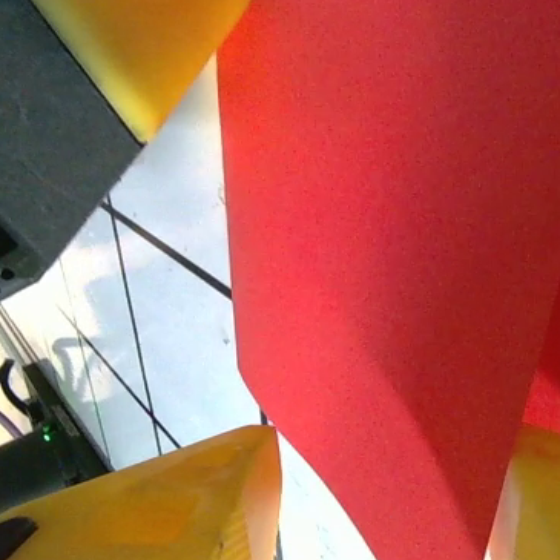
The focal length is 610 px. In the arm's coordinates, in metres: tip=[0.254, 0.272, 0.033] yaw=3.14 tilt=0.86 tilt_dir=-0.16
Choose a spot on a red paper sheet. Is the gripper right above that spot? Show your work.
Red paper sheet: pixel (415, 69)
Going straight down, the gripper lands at: (461, 402)
Offset right in the image ≈ -0.011 m
Offset up in the image ≈ 0.056 m
Image right, in the arm's axes = (cos(yaw), sin(yaw)) = (cos(3.14), sin(3.14)) = (-1.000, 0.002)
Image up, in the arm's axes = (-sin(yaw), cos(yaw)) = (-0.002, -1.000)
Move = offset right × image right + offset up × image up = -0.011 × (-1.000, 0.002) + 0.056 × (-0.002, -1.000) = (0.011, -0.056) m
New position = tip + move = (0.254, 0.272) + (0.011, -0.056) = (0.265, 0.216) m
Distance to move = √(0.011² + (-0.056)²) = 0.057 m
Lined up (within 0.02 m)? 0.057 ≥ 0.02, so no
